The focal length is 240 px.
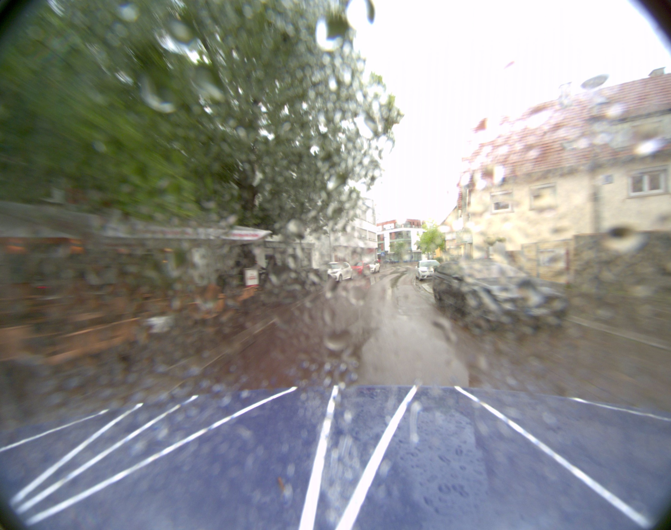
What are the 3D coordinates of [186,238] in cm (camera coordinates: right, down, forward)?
(-371, -72, 583)

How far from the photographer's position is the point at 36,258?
8198 mm

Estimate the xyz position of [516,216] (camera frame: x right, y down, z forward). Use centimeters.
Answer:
(1036, -291, 1357)

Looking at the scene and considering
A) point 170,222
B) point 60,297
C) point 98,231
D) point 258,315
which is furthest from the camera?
point 60,297

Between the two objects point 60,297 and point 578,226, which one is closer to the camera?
point 60,297

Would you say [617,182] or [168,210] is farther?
[617,182]

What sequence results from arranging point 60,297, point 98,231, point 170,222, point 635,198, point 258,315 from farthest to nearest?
point 635,198, point 60,297, point 258,315, point 98,231, point 170,222

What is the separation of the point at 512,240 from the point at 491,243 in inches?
47.4

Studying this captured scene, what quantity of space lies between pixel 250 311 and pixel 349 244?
20.3 metres

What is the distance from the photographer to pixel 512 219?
539 inches

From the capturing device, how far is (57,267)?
15.0 meters

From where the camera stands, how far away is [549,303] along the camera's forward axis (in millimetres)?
4361

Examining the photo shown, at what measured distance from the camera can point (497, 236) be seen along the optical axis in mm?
13789

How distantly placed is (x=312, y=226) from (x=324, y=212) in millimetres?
1012

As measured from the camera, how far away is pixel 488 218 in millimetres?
14241

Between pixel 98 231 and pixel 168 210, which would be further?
pixel 98 231

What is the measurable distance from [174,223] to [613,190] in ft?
60.0

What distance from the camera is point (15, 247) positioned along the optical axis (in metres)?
7.78

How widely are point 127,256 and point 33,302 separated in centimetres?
359

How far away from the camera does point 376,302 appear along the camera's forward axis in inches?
353

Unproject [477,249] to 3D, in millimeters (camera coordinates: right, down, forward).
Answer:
(8746, -1113, 14655)

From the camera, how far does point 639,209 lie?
36.9ft

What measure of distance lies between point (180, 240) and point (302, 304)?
15.0ft
